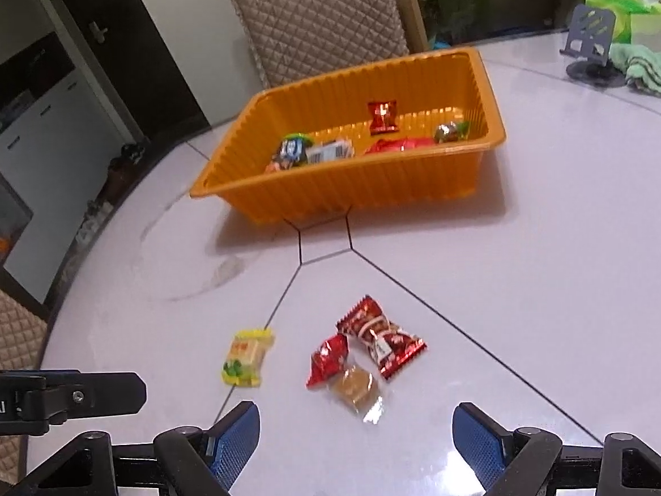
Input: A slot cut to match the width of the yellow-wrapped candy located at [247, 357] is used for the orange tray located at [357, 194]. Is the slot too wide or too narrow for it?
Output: Too narrow
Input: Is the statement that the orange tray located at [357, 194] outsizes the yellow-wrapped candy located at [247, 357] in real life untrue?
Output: No
